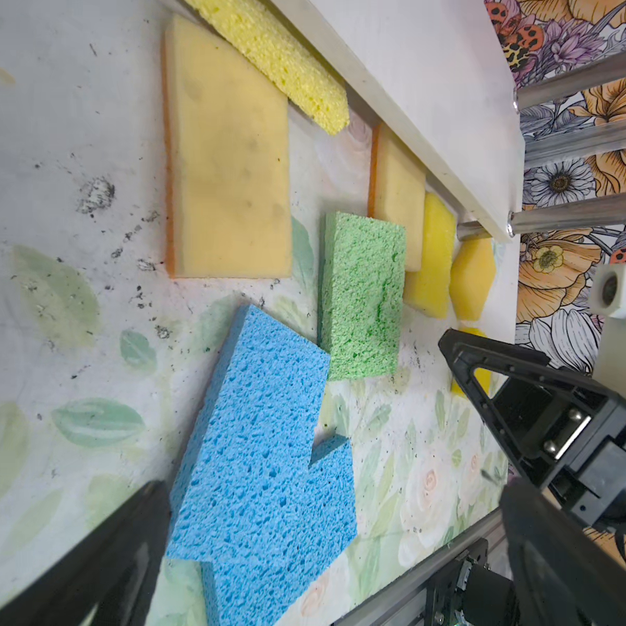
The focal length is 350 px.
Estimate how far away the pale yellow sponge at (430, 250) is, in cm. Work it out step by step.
Physical span ≈ 12.0 cm
Edge pixels: (424, 314), (437, 196)
Span in pixels = √((437 - 424)² + (314 - 196)²) = 119 px
Depth = focal length · physical span / span in pixels = 350 · 12.0 / 119 = 35.3 cm
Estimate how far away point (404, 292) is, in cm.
36.5
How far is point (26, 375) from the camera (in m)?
0.139
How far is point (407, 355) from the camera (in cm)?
37.4
